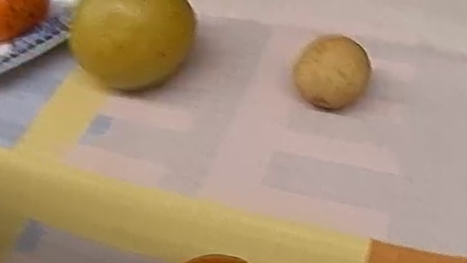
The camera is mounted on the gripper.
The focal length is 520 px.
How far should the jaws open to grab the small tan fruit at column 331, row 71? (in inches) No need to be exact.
Around 1 inch.

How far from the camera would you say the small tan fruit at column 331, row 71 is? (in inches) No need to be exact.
Around 7 inches.

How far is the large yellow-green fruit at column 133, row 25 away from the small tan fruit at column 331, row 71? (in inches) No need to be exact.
Around 3 inches.

